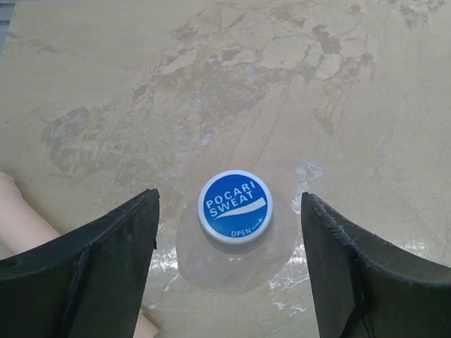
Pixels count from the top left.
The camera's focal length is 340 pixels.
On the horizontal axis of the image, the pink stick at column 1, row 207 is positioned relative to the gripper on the left.
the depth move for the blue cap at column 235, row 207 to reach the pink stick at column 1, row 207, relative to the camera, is farther
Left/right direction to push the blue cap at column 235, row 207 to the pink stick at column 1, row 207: left.
